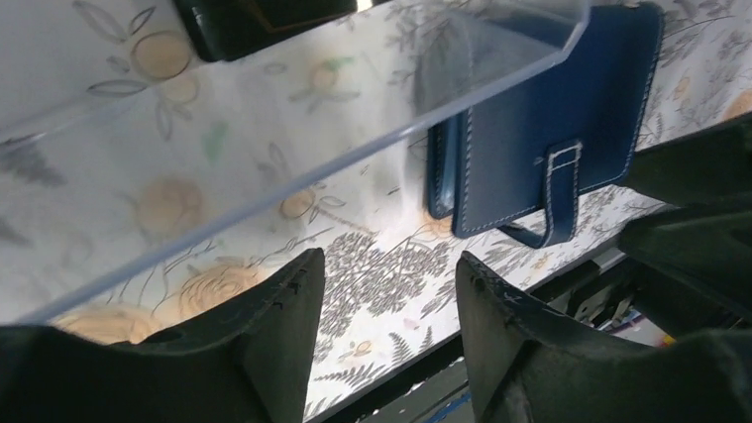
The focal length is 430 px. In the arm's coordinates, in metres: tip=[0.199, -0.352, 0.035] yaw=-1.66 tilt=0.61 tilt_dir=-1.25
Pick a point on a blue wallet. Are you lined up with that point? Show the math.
Blue wallet: at (535, 148)
Where the gripper would land if lowered vertically: (355, 222)
Gap right in the image ≈ 0.063 m
Gap up in the image ≈ 0.027 m
Image right, in the arm's axes = (cos(yaw), sin(yaw)) = (cos(-1.66), sin(-1.66)) = (-0.089, -0.996)
Image up, in the arm's axes = (-sin(yaw), cos(yaw)) = (0.996, -0.089)
Move = gap right × image right + gap up × image up = 0.063 × (-0.089, -0.996) + 0.027 × (0.996, -0.089) = (0.021, -0.065) m
New position = tip + move = (0.199, -0.352) + (0.021, -0.065) = (0.220, -0.417) m
Distance to move = √(0.021² + (-0.065)²) = 0.068 m
Lined up (within 0.02 m)? 0.068 ≥ 0.02, so no
